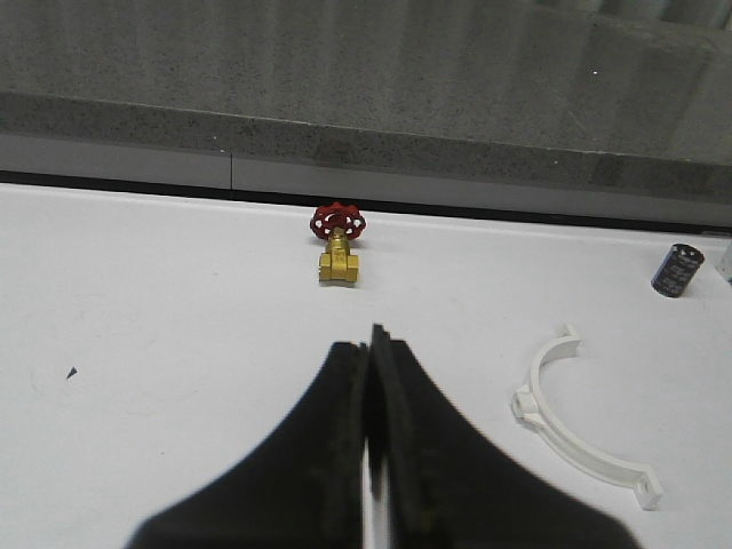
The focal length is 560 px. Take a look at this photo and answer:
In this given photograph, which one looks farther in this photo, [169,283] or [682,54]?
[682,54]

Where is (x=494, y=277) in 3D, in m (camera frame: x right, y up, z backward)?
(0.122, -0.027, -0.535)

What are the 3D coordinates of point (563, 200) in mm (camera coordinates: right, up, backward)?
(214, 53, -614)

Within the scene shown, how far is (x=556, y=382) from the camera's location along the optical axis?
440mm

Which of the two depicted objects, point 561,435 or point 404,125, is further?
point 404,125

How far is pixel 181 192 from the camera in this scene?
1.910 feet

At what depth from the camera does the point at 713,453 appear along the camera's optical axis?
0.403m

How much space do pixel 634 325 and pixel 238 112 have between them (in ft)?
1.340

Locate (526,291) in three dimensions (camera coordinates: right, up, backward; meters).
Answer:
(0.149, -0.039, -0.524)

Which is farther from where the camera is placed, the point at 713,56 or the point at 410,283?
the point at 713,56

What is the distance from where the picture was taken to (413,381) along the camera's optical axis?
0.103 meters

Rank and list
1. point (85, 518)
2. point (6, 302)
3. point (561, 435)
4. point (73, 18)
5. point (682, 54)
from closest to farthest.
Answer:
point (85, 518)
point (561, 435)
point (6, 302)
point (73, 18)
point (682, 54)

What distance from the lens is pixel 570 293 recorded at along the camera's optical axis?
52.8 centimetres

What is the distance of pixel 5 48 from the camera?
57.1 centimetres

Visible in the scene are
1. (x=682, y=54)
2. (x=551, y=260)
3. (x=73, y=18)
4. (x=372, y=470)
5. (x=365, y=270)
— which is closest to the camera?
(x=372, y=470)

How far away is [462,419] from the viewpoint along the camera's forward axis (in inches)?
3.46

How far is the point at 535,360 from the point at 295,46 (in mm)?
474

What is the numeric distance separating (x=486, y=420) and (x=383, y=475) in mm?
329

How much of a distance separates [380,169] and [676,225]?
0.352 meters

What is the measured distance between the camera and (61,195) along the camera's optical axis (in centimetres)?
55.2

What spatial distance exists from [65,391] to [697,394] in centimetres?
46.7

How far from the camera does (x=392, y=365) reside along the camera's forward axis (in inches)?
4.33

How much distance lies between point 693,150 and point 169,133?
528mm
